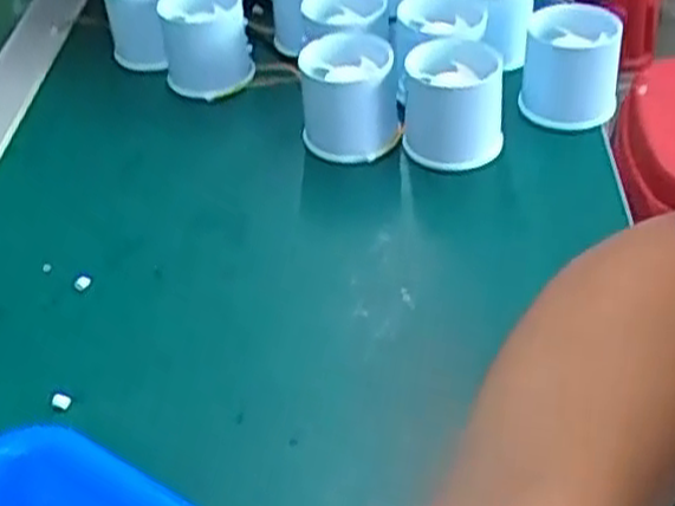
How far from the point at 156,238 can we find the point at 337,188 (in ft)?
0.334

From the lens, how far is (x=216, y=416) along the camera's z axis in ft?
1.278

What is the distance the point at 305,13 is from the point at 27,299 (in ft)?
0.815

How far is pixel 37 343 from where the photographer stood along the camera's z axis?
1.405 ft

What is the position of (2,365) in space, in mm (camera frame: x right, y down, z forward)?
(-151, 51, 420)

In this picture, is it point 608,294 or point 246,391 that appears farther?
point 246,391

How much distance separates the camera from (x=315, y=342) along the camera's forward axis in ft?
1.319

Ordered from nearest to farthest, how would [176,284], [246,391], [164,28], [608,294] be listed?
[608,294] → [246,391] → [176,284] → [164,28]

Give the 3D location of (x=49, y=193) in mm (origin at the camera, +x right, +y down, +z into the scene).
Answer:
(-160, -33, 518)

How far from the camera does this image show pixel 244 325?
16.02 inches

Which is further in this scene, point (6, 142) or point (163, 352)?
point (6, 142)

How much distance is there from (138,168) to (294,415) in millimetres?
209

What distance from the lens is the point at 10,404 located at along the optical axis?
0.400 meters

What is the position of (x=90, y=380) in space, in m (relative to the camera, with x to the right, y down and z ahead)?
(-0.109, 0.056, 0.410)

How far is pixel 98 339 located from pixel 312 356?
0.105 m

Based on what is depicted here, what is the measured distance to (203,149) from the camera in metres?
0.545

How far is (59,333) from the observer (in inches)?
17.01

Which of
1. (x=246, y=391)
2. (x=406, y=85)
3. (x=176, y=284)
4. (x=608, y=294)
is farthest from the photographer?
(x=406, y=85)

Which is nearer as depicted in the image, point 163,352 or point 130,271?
point 163,352

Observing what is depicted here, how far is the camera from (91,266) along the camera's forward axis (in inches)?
18.20

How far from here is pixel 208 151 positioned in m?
0.540

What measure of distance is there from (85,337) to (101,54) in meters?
0.267

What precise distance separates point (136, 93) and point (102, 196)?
0.120 m
